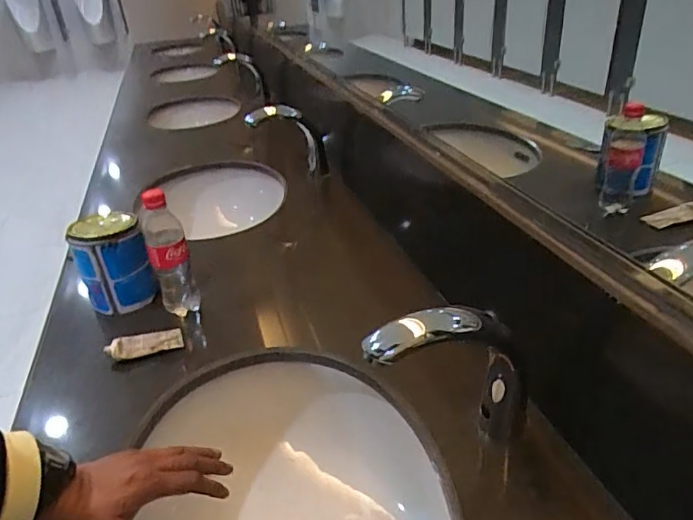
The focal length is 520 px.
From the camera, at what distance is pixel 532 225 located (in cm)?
52.7

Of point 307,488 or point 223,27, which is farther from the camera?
point 223,27

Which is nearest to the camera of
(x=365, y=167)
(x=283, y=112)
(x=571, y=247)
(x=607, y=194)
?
(x=571, y=247)

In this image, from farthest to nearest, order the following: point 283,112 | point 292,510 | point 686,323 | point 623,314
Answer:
point 283,112 → point 623,314 → point 292,510 → point 686,323

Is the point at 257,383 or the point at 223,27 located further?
the point at 223,27

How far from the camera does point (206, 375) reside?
689 millimetres

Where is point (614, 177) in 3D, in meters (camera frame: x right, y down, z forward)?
(0.489, -0.150, 0.954)

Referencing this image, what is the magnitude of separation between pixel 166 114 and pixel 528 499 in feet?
5.571

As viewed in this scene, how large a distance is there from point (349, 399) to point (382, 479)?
0.391ft

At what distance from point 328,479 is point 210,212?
0.883 meters

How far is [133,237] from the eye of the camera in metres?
0.764

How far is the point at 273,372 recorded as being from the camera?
0.747 metres

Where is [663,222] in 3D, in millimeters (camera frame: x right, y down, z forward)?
(566, -66, 933)

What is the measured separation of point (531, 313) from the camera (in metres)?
0.894

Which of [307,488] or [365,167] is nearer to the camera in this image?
[307,488]

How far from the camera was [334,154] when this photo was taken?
1.483m

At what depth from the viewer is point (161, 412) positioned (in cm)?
67.3

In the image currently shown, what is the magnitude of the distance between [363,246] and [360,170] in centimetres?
19.8

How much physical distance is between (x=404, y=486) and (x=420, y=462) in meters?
0.041

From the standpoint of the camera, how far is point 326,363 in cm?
71.1

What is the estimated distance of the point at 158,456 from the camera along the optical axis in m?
0.552

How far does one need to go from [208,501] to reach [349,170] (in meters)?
0.878

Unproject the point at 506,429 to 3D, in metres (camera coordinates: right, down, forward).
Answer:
(0.175, 0.186, 0.571)
